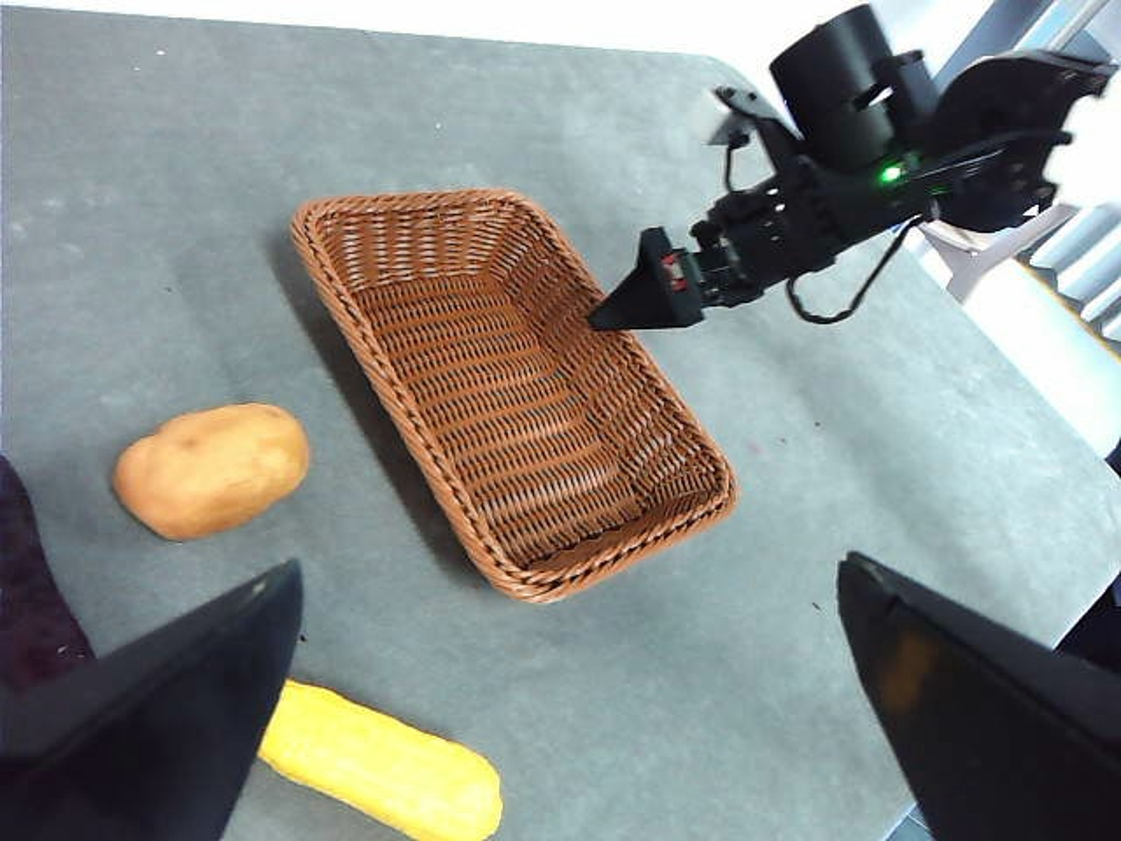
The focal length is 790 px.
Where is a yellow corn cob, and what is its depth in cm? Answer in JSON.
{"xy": [414, 780], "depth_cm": 34.4}
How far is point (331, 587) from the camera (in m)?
0.430
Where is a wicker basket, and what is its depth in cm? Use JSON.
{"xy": [566, 463], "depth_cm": 54.1}
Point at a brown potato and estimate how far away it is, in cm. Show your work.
Position in the image: (212, 468)
Edges: (186, 413), (241, 523)
Size in pixels = √((241 − 186)² + (523 − 413)²) = 123 px
True size ≈ 6.1 cm
Depth = focal length × true size ÷ size in pixels = 790 × 6.1 ÷ 123 = 39.2 cm
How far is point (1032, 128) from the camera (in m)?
0.371
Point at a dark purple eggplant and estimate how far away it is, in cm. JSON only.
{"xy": [44, 643], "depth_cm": 32.9}
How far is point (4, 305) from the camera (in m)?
0.452
